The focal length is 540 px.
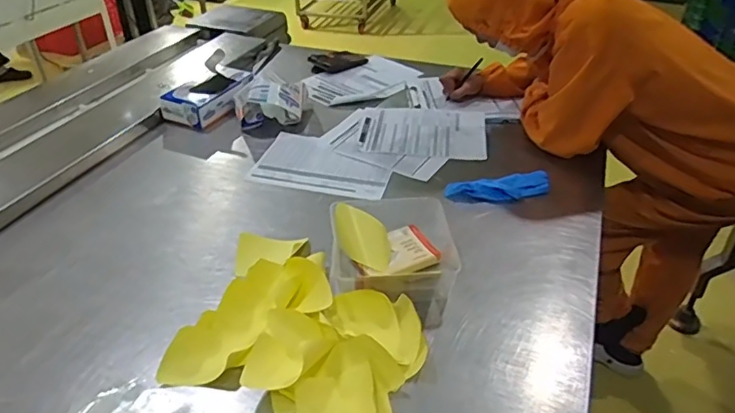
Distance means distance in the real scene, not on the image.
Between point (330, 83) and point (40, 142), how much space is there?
0.745m

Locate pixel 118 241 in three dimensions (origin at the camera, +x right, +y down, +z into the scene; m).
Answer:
(-0.474, 0.065, 1.010)

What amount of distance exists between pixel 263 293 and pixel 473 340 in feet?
1.025

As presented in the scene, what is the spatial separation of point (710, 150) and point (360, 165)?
26.63 inches

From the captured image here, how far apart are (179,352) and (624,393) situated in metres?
1.354

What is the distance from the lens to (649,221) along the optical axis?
126.6cm

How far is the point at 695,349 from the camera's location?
1.752 meters

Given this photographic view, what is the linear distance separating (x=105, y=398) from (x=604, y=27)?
1.005 meters

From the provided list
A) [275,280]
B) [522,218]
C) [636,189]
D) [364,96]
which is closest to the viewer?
[275,280]

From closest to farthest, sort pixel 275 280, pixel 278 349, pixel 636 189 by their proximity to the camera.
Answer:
pixel 278 349, pixel 275 280, pixel 636 189

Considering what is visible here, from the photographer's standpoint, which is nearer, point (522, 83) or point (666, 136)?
point (666, 136)

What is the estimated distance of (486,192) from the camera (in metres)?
1.059

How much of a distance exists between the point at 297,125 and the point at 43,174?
0.612 metres

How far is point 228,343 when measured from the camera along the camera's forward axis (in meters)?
0.792

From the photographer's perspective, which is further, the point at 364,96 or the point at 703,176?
the point at 364,96

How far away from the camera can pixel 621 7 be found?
1.004 m

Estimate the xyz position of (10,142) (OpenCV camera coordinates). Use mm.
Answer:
(-843, -151, 1232)

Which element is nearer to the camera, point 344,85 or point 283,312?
point 283,312

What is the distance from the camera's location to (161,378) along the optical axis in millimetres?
731

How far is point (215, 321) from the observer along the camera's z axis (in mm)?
787

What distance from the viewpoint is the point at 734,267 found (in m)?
1.625

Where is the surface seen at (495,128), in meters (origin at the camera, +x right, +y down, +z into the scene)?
(0.292, -0.181, 1.264)

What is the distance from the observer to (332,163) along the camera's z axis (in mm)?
1155
